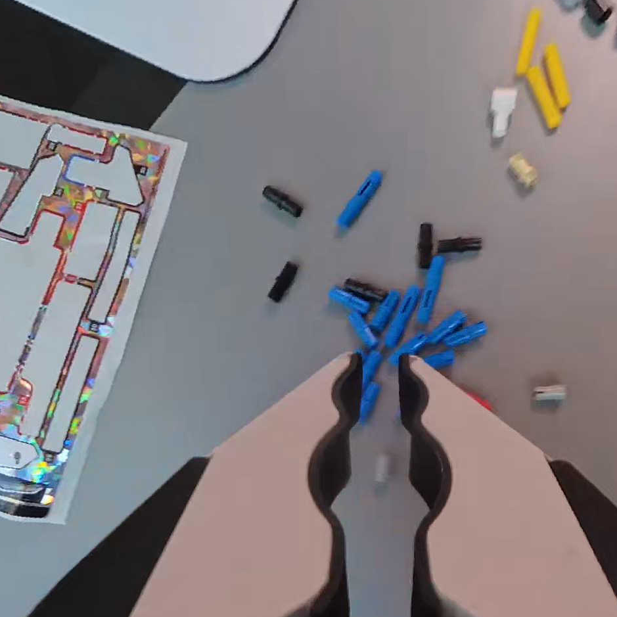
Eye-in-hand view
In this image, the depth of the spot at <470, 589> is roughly 6.3 cm.
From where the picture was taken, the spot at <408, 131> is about 21.7 cm away.
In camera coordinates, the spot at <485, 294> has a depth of 19.3 cm.
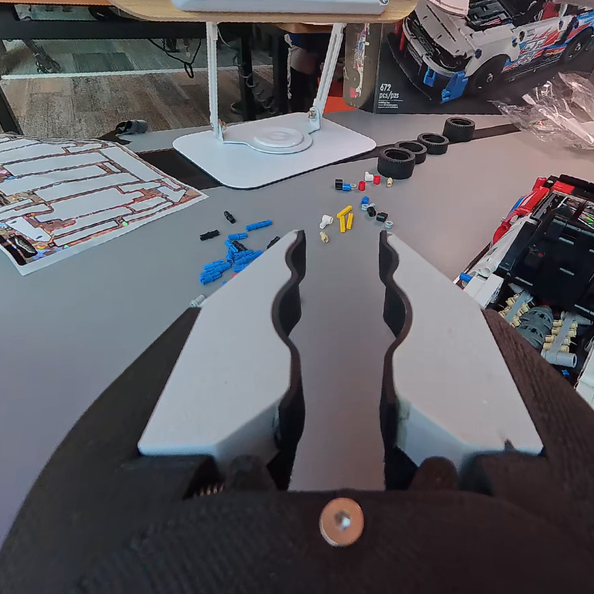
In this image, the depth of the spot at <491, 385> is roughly 7.1 cm.
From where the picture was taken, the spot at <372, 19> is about 37.4 cm away.
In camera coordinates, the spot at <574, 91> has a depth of 46.1 cm.
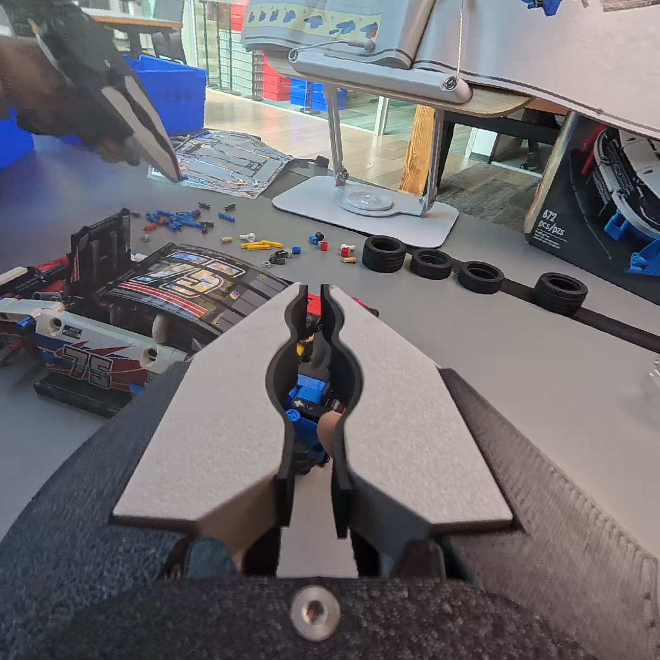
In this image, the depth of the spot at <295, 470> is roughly 21.7 cm.
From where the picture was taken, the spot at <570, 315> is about 39.2 cm away.
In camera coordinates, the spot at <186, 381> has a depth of 9.0 cm.
